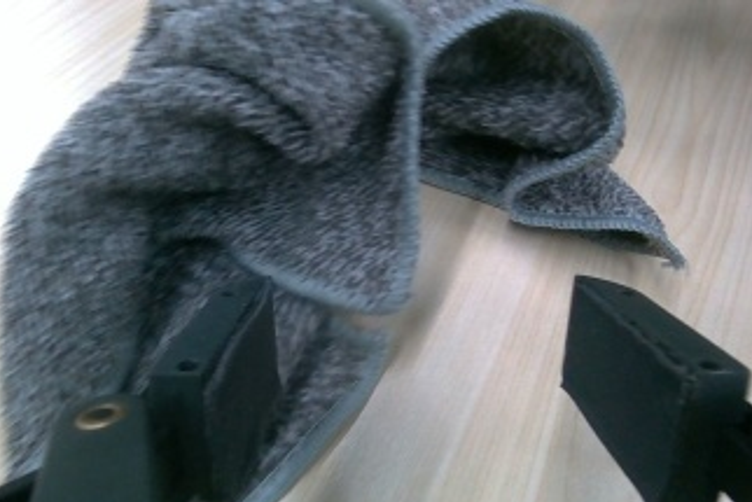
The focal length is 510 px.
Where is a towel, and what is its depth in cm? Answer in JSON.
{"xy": [234, 169], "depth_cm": 13.2}
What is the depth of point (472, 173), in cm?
18.1
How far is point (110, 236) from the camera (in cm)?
11.9
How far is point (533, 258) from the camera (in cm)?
17.0
